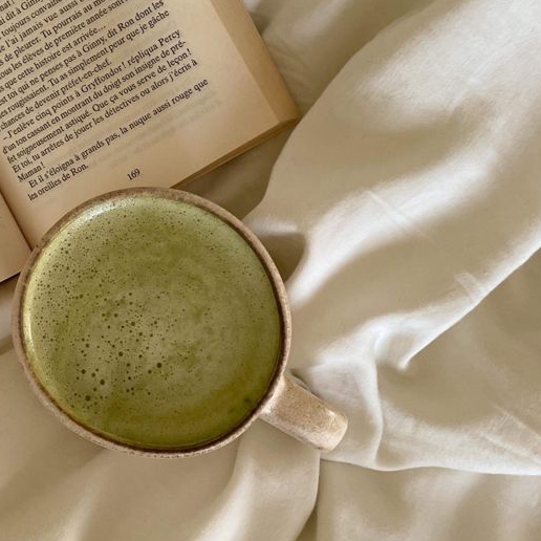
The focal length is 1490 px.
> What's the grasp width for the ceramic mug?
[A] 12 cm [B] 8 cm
B
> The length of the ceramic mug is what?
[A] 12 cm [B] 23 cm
A
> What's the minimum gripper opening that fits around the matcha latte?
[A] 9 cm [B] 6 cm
A
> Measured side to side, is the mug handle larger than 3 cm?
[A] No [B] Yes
A
